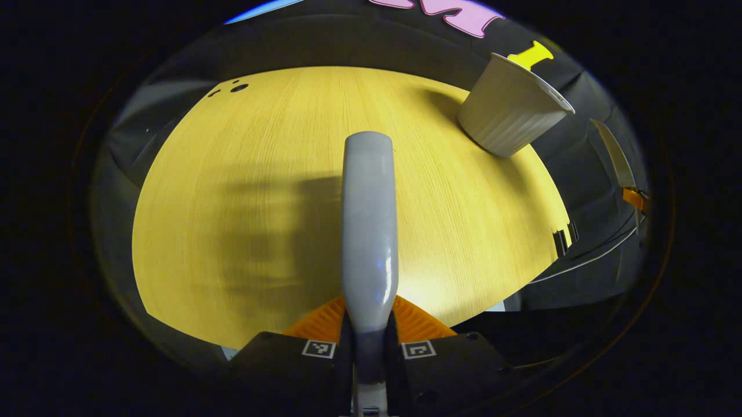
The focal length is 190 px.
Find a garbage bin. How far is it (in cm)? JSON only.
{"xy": [509, 110], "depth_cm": 19.8}
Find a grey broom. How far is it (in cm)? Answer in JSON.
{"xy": [369, 220], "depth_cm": 10.0}
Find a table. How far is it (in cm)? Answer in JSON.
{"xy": [261, 174], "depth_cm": 20.5}
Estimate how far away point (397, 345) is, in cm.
6.6
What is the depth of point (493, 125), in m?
0.24
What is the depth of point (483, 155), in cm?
29.7
